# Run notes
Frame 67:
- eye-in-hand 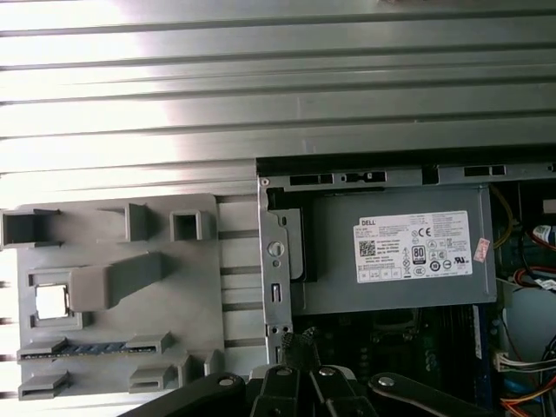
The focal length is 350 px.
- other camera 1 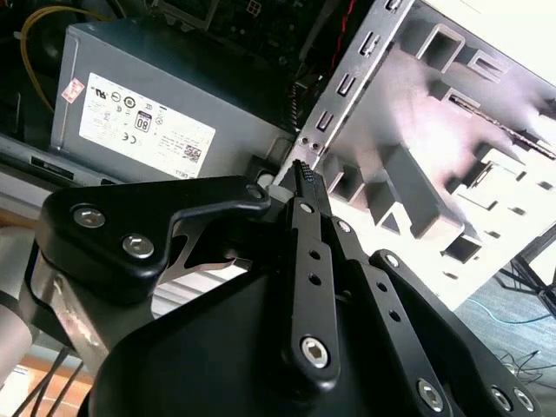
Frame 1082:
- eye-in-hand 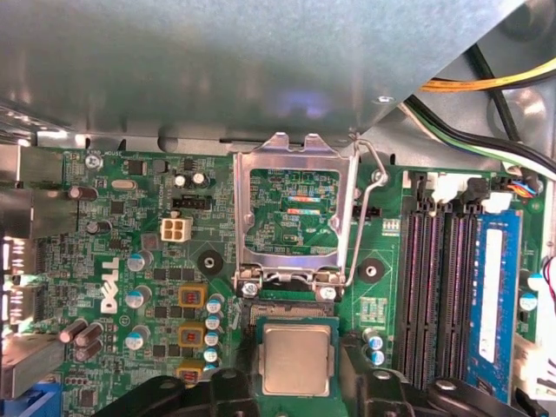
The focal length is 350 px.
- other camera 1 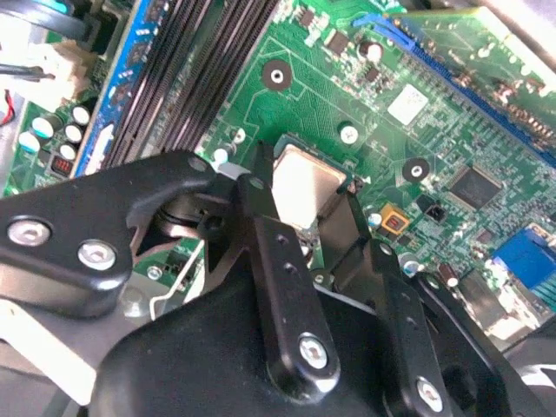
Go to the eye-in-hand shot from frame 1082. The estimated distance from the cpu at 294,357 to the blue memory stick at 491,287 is 87 millimeters.
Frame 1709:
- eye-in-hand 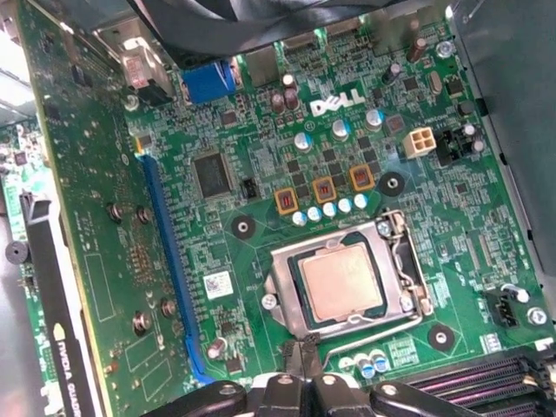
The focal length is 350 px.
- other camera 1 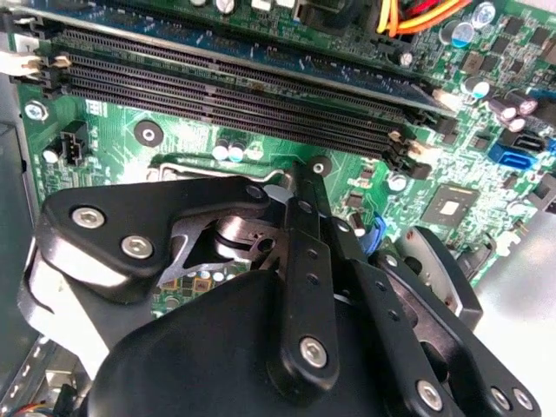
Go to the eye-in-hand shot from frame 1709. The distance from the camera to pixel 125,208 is 136 millimeters.
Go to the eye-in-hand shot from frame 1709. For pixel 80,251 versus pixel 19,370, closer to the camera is pixel 80,251.
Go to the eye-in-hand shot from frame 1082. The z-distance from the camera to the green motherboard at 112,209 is 159 millimeters.
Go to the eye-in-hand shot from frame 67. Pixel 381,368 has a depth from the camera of 360 millimeters.
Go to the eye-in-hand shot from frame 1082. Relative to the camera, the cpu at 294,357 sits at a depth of 150 millimeters.
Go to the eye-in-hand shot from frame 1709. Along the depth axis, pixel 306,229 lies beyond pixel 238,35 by 49 millimeters.
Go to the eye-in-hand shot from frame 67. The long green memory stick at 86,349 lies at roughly 355 millimeters from the camera.
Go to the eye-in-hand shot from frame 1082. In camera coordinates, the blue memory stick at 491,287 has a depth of 140 millimeters.
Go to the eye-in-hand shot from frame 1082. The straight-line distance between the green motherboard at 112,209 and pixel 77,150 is 32 millimeters.
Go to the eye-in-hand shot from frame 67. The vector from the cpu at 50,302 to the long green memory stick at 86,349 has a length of 62 millimeters.
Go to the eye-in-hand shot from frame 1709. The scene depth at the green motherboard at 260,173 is 171 millimeters.
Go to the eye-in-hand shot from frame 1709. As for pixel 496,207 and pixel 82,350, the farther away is pixel 496,207.
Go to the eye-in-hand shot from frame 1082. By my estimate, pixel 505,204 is 139 millimeters from the camera.
